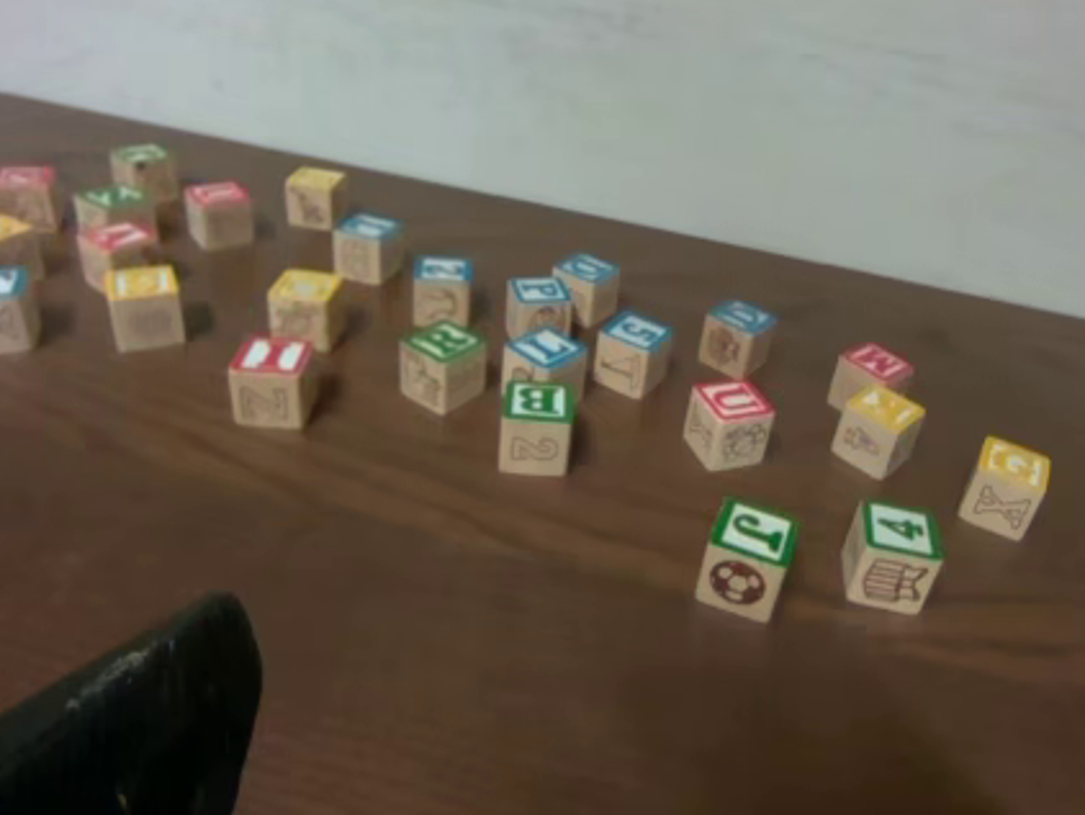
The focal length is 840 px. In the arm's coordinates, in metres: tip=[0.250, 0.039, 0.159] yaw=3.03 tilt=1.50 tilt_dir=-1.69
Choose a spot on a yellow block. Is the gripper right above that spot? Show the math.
Yellow block: pixel (1016, 464)
Spot straight below the gripper: below the image
Error right in the image: about 0.186 m
Error up in the image: about 0.242 m
Image right, in the arm's axes = (cos(yaw), sin(yaw)) = (cos(3.03), sin(3.03)) = (-0.994, 0.111)
Image up, in the arm's axes = (-sin(yaw), cos(yaw)) = (-0.111, -0.994)
Move = error right * image right + error up * image up = 0.186 * (-0.994, 0.111) + 0.242 * (-0.111, -0.994) = (-0.212, -0.220) m
Goal = tip + move = (0.250, 0.039) + (-0.212, -0.220) = (0.038, -0.181) m
Length of the move = sqrt((-0.212)^2 + (-0.220)^2) = 0.306 m
Lined up (within 0.02 m)? 0.306 >= 0.02, so no
